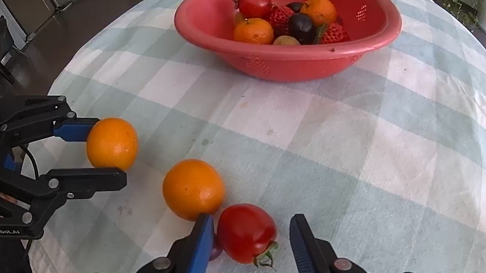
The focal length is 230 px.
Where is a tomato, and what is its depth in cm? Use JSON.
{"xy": [246, 232], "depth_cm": 11.5}
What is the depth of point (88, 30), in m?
1.64
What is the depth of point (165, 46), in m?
0.25
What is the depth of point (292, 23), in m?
0.18
